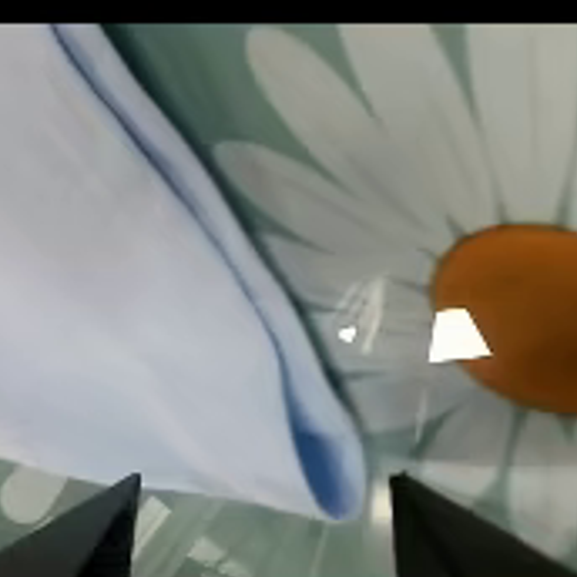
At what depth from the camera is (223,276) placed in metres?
0.16

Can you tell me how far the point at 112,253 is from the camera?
172 millimetres

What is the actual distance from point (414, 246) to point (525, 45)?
37 mm

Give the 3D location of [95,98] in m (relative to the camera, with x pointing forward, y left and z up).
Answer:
(0.144, 0.036, 0.035)

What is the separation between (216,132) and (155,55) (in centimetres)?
1.6

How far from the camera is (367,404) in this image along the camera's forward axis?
16.1 centimetres

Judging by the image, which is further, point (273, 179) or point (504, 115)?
point (273, 179)

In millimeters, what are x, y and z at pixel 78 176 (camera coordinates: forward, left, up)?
(161, 44, 23)

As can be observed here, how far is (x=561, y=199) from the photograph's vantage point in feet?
0.36

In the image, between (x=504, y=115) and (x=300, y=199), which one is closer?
(x=504, y=115)

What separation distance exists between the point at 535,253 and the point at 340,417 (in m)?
0.06

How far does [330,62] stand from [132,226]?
6.4 centimetres

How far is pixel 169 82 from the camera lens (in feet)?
0.44

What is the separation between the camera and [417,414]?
15.5 cm

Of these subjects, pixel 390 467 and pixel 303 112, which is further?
pixel 390 467

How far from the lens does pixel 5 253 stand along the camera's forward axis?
0.19m

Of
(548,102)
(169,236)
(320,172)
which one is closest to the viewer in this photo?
(548,102)

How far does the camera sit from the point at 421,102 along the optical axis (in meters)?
0.11

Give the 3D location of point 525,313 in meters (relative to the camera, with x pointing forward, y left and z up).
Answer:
(0.127, -0.038, -0.004)

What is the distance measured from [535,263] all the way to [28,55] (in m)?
0.10

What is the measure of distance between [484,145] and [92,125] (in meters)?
0.08

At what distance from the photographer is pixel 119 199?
15.9 cm

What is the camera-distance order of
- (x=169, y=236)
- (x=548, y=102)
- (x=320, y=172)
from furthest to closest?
1. (x=169, y=236)
2. (x=320, y=172)
3. (x=548, y=102)
